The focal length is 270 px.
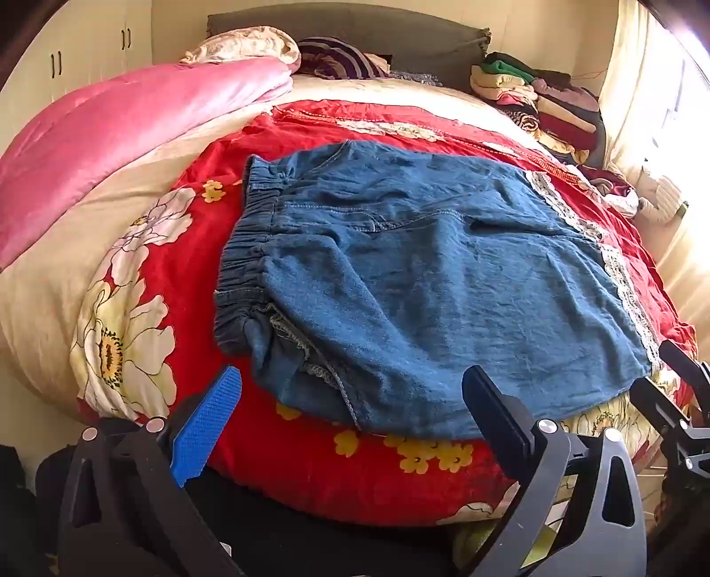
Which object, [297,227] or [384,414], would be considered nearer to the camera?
[384,414]

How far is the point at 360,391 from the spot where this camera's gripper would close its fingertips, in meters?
0.018

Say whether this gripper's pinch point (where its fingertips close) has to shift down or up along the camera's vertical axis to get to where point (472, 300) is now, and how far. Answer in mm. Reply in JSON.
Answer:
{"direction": "up", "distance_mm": 29}

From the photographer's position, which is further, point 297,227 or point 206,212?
point 206,212

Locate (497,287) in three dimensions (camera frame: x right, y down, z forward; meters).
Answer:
(0.119, -0.004, 0.201)

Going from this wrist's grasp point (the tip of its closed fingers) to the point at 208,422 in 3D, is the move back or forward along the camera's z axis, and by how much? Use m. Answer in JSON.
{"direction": "back", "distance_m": 0.053}

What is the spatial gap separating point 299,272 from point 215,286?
0.072 metres

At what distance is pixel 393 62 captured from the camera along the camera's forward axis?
141.0cm

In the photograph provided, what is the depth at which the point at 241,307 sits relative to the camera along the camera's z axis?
15.8 centimetres

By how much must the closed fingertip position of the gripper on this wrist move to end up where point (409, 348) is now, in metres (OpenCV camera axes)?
(0.036, 0.000, 0.035)

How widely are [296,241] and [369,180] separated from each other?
12.9 cm

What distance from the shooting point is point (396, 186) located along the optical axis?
0.264m

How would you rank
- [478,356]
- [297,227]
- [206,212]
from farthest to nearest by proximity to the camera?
[206,212] → [297,227] → [478,356]

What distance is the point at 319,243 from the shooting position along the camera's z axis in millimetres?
182

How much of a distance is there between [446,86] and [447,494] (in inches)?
87.44

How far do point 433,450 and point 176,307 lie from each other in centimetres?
20.4

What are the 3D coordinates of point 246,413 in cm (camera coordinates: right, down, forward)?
(-6.5, 7.5, 14.8)

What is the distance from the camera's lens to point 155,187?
29.1 centimetres

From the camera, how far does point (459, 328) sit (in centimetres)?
17.7

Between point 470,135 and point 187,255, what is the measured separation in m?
0.647

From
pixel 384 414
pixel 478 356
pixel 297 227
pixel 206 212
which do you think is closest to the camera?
pixel 384 414

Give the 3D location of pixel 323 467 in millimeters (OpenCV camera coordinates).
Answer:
(-18, 106, 141)

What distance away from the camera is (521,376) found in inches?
6.44

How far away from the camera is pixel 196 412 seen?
0.072 meters

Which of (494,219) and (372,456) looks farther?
(494,219)

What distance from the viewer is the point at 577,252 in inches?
9.61

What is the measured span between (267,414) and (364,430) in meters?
0.060
